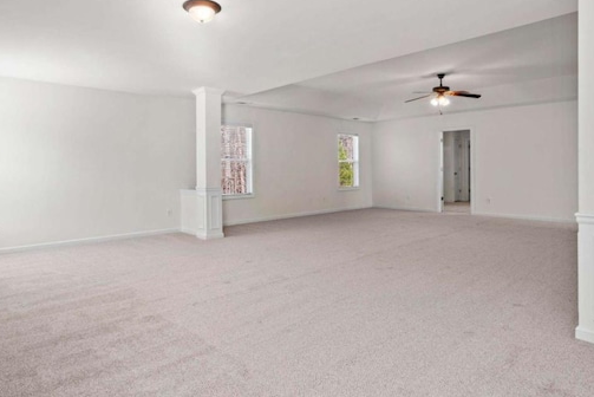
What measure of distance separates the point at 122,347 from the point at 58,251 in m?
3.61

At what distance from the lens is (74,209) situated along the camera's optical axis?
18.7 ft

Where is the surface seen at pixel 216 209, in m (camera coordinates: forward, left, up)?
(6.27, 1.33, -0.18)

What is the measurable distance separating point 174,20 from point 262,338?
8.83 ft

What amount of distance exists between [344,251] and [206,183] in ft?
8.28

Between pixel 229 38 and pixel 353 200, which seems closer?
pixel 229 38

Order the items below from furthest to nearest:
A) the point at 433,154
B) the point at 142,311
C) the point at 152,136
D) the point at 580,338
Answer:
the point at 433,154, the point at 152,136, the point at 142,311, the point at 580,338

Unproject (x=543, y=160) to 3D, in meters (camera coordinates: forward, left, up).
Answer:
(7.71, -4.90, 0.78)

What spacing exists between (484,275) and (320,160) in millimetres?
5790

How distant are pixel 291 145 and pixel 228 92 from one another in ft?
8.29

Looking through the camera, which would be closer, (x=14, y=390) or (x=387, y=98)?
(x=14, y=390)

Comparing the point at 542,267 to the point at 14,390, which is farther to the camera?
the point at 542,267

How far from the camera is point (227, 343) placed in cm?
250

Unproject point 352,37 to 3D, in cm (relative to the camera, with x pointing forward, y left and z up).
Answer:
(376, -55, 162)

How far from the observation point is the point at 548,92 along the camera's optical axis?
7.07m

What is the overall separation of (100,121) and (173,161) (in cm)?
135

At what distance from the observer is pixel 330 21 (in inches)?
132

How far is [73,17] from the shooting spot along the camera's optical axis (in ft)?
10.2

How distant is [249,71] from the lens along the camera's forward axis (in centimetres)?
500

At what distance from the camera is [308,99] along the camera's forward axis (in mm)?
7849

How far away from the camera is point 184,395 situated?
1944 mm

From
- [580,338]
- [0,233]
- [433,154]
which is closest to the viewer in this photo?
[580,338]

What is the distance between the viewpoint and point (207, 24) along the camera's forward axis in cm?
335
